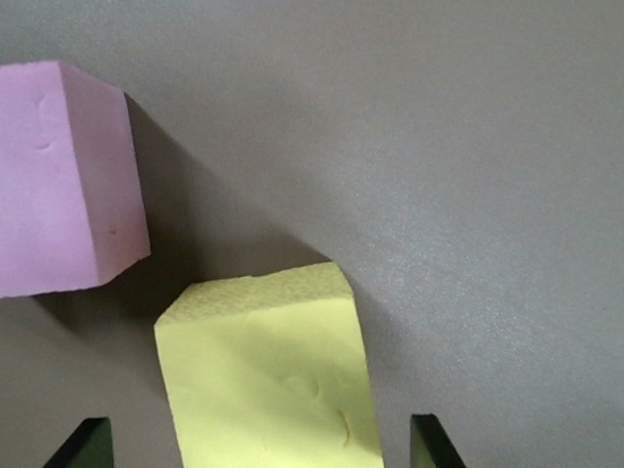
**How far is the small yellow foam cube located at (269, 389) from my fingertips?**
About 22 millimeters.

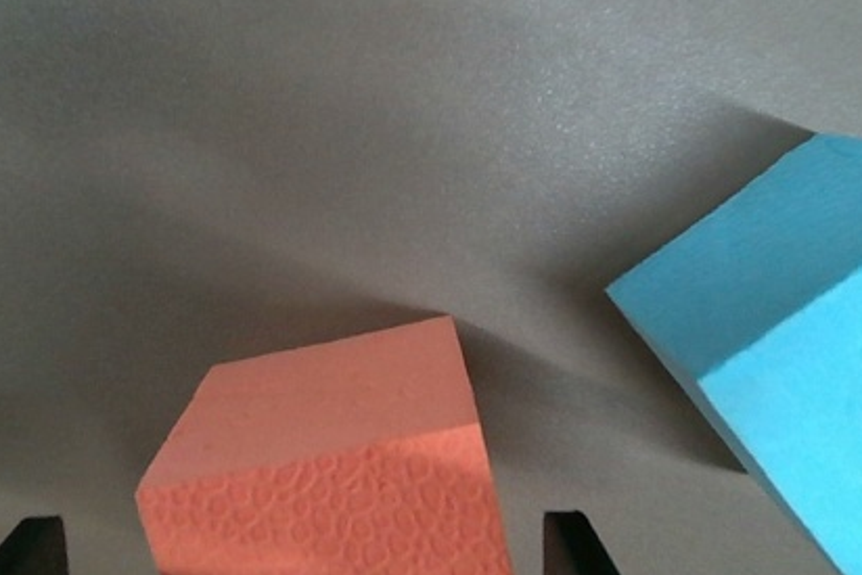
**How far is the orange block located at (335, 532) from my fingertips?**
About 32 millimeters.

